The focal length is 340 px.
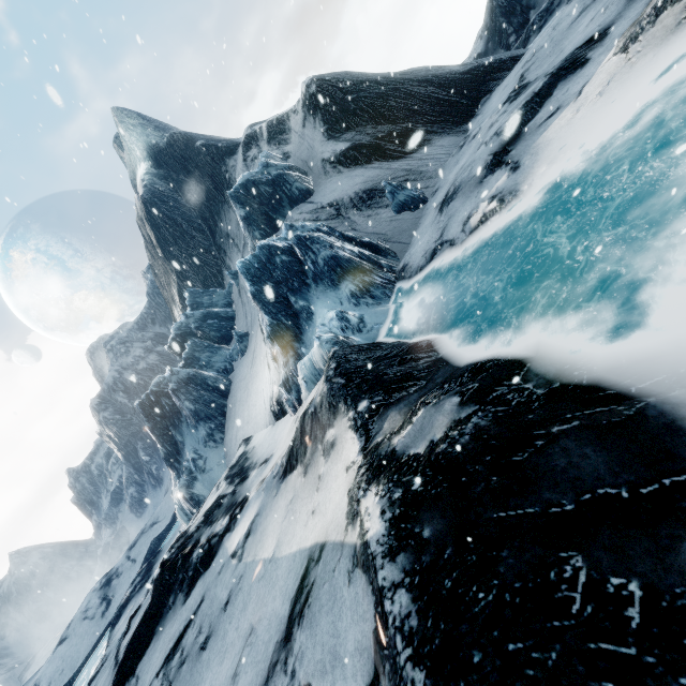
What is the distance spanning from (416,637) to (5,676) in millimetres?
96014

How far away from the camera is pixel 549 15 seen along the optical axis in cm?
2002

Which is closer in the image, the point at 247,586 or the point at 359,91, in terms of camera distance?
the point at 247,586

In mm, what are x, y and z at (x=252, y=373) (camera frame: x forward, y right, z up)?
(21109, -5574, -1880)

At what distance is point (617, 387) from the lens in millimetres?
3207

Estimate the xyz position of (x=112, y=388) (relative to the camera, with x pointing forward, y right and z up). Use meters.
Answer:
(64.44, -43.39, -8.56)

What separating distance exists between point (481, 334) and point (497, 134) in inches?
332

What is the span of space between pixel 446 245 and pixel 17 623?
10616 cm

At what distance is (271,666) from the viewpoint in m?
4.44

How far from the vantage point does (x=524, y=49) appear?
2033 centimetres

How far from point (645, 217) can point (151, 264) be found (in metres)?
48.3

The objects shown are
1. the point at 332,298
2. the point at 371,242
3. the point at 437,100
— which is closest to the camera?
the point at 332,298

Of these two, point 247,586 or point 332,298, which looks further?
point 332,298

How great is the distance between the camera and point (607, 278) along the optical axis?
4.57m

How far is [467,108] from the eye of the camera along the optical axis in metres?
19.5

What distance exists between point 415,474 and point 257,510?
6.81 m

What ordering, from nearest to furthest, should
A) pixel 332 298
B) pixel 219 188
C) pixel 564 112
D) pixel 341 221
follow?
pixel 564 112 → pixel 332 298 → pixel 341 221 → pixel 219 188

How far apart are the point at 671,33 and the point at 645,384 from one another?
7.69 metres

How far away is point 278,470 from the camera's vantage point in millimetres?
9484

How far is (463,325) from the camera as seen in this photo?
704cm

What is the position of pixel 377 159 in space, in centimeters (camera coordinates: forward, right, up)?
(1953, 198, 1047)

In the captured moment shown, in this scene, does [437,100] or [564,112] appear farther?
[437,100]

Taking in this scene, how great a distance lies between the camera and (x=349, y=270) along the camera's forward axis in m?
14.1
